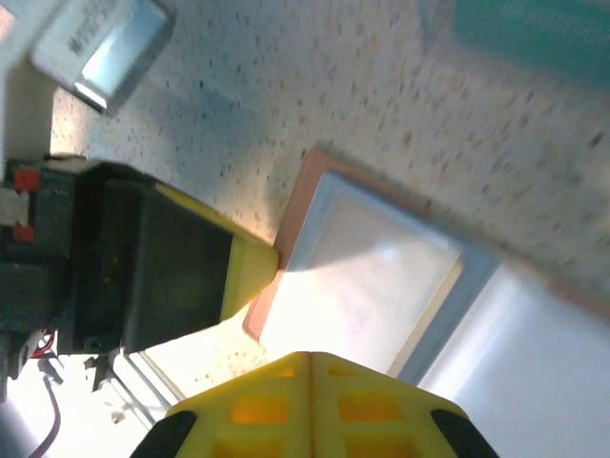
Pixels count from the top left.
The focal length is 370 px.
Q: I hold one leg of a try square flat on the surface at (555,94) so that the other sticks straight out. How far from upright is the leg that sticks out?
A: About 0 deg.
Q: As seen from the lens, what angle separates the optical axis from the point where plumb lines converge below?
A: About 35 deg.
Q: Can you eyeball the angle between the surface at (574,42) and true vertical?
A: About 89 deg.
